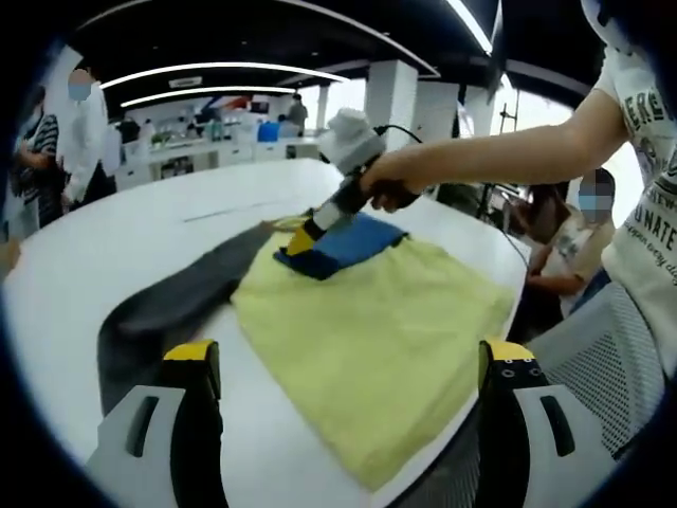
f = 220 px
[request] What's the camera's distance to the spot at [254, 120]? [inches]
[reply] 79.9
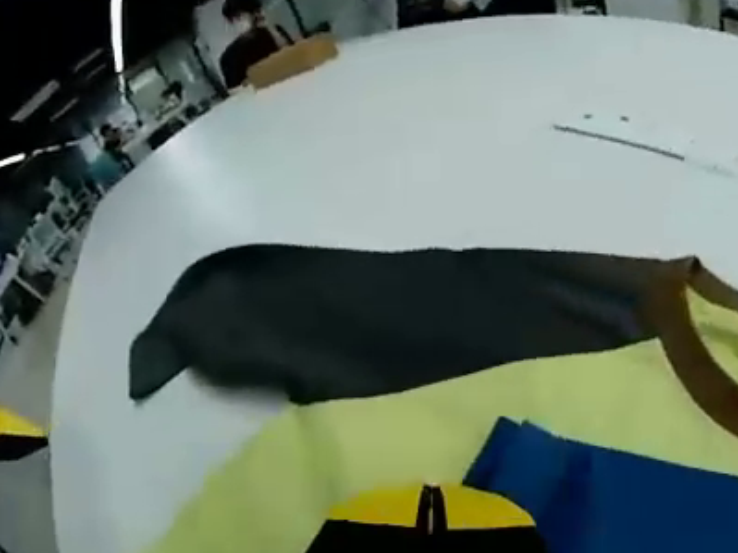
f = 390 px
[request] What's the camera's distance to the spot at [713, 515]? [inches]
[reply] 3.0
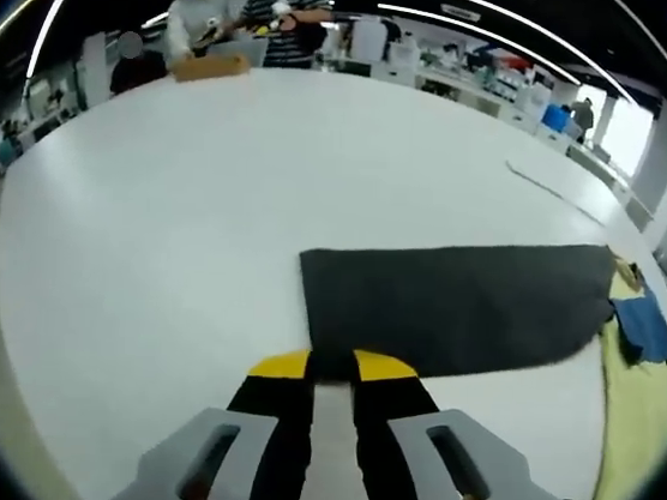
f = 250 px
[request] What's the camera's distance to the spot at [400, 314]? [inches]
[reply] 5.7
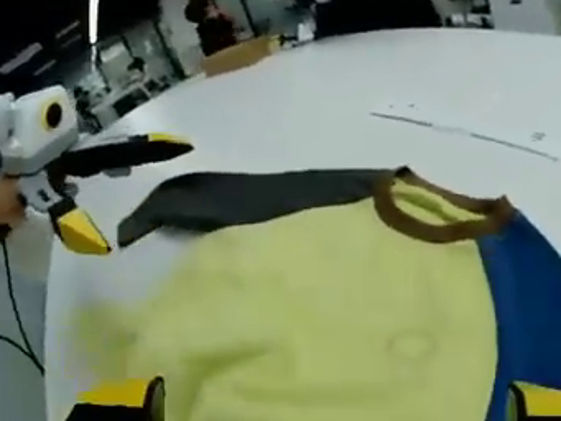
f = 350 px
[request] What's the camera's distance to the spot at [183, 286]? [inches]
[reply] 12.8
